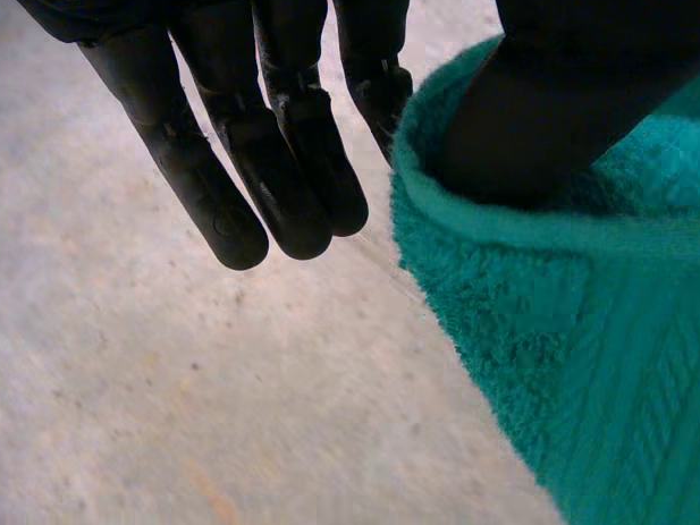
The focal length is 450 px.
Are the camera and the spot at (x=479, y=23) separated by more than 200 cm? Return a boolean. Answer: False
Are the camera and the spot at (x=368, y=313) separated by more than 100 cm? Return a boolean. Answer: False
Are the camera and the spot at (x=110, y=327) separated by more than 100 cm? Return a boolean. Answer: False
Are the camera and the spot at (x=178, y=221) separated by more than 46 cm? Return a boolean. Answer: True
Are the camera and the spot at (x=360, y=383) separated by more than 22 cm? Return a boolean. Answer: True
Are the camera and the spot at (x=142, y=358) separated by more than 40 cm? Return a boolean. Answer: True
